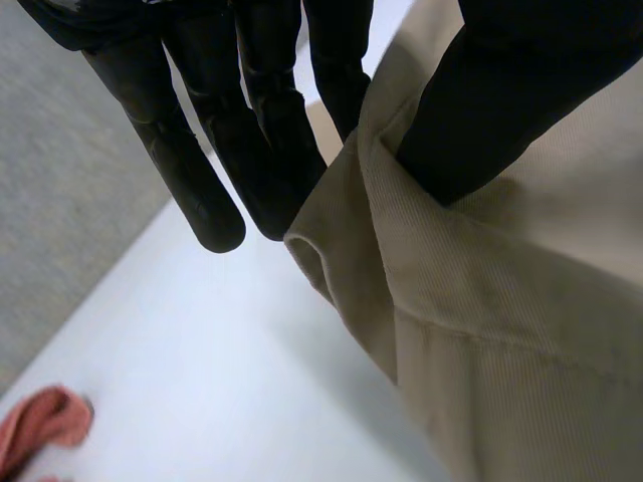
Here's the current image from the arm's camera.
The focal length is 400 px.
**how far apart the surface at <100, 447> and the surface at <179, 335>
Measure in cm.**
11.6 cm

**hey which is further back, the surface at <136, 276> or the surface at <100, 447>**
the surface at <136, 276>

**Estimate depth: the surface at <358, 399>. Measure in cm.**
22.8 cm

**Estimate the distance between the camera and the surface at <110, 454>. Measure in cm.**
33.8 cm

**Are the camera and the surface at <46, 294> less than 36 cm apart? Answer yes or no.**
no

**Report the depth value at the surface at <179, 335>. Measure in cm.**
38.8 cm

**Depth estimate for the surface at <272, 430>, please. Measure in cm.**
25.0 cm

